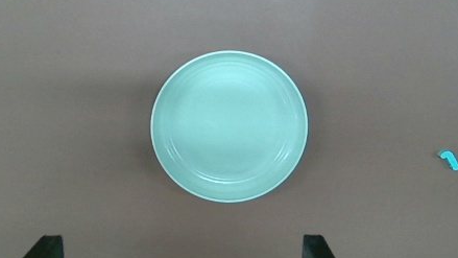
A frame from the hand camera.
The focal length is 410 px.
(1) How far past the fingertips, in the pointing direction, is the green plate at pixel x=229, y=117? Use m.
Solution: roughly 0.364 meters
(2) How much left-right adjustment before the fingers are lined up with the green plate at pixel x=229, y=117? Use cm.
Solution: right by 3.5 centimeters
